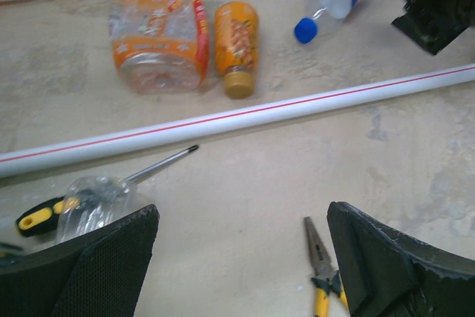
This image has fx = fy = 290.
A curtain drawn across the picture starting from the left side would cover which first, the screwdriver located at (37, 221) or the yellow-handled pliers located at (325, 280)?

the screwdriver

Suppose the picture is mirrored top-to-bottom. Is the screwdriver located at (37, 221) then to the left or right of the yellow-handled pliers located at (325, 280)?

left

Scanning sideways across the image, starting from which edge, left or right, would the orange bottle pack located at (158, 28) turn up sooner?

left

